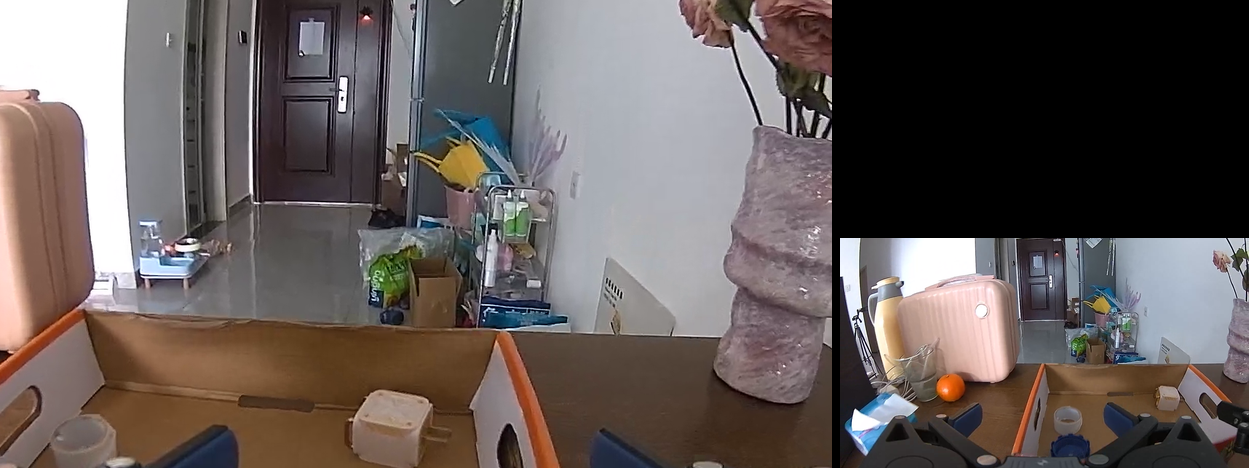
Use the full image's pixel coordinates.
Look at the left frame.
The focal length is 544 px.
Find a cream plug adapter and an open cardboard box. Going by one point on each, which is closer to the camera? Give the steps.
Cream plug adapter: at (393, 427), depth: about 32.5 cm
Open cardboard box: at (283, 361), depth: about 38.4 cm
Depths: 32.5 < 38.4
Closer: cream plug adapter
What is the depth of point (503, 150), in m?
2.375
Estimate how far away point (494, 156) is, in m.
2.228
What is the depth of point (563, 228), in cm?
186.5
